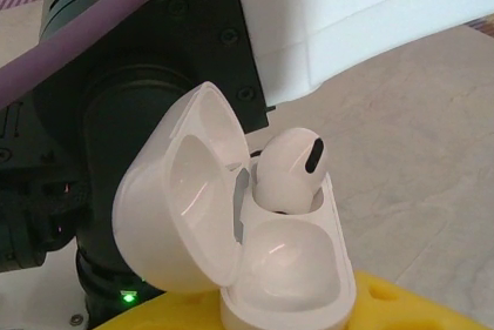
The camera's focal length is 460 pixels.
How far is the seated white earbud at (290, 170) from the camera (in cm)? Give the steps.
Real span ≈ 1.4 cm
Endpoints: (259, 160), (322, 181)
Apparent span = √((322 - 259)² + (181 - 160)²) = 66 px
Depth = focal length · real span / apparent span = 460 · 1.4 / 66 = 9.8 cm
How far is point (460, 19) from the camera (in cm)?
16.3
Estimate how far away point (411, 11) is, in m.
0.153
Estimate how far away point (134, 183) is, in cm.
6.4
